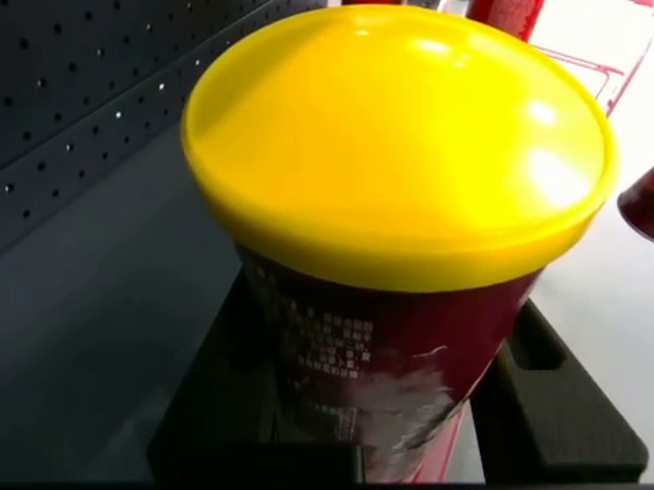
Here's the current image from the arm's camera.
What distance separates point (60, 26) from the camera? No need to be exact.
11 inches
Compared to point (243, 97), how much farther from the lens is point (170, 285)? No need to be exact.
9 inches
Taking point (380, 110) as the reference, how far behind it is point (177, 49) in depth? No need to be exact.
13 inches
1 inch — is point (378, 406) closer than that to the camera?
No
